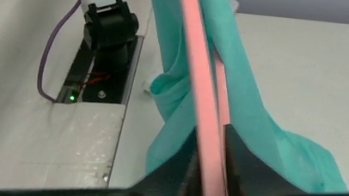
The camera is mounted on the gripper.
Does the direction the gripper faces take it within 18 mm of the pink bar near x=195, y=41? no
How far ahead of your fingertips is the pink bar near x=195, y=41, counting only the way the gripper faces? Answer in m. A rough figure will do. 0.01 m
